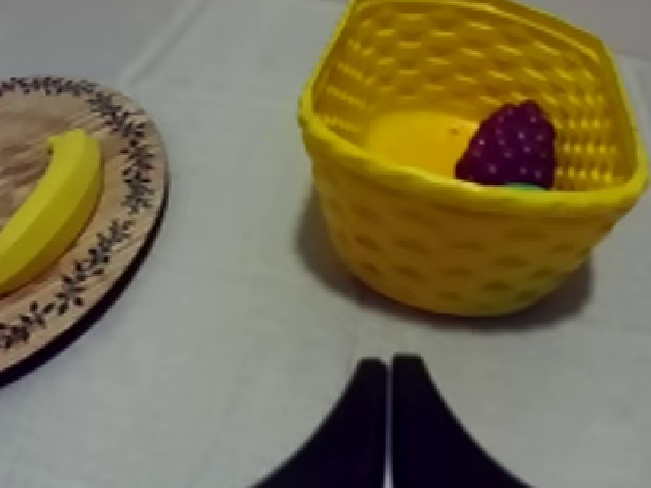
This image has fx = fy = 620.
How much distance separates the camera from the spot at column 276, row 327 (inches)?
roughly 12.9 inches
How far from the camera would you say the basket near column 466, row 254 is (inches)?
roughly 11.0 inches
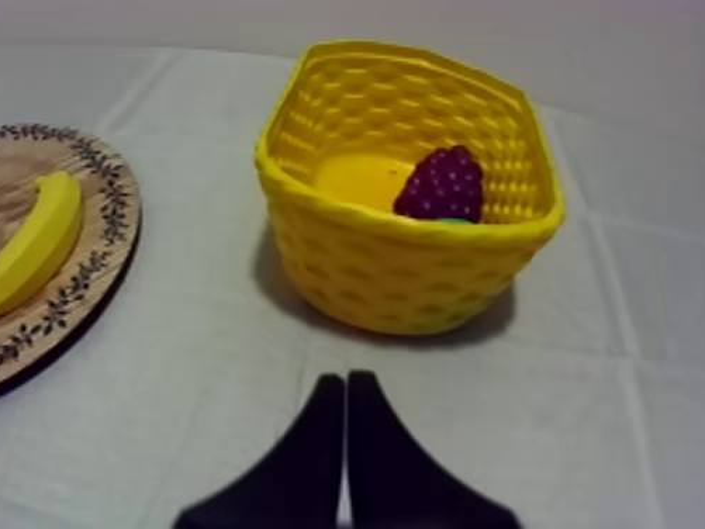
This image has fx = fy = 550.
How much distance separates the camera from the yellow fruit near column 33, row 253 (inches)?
roughly 12.1 inches
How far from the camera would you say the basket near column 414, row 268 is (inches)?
roughly 10.9 inches
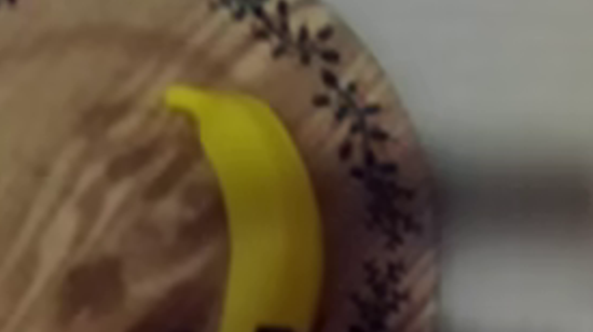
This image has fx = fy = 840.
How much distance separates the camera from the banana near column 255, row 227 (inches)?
roughly 12.5 inches
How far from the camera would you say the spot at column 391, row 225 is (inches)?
roughly 12.7 inches
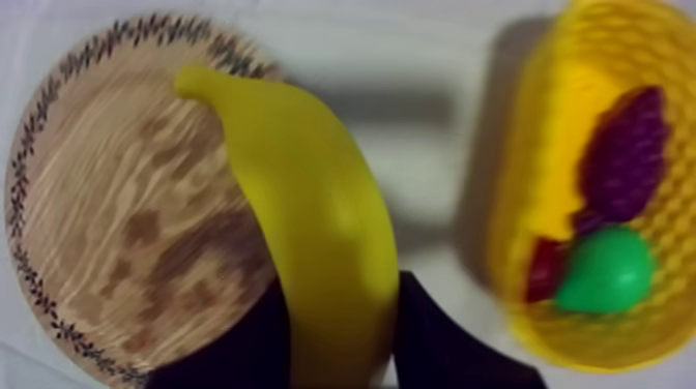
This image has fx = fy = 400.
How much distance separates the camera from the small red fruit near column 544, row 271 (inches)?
roughly 9.7 inches
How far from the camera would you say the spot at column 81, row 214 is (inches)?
roughly 10.7 inches
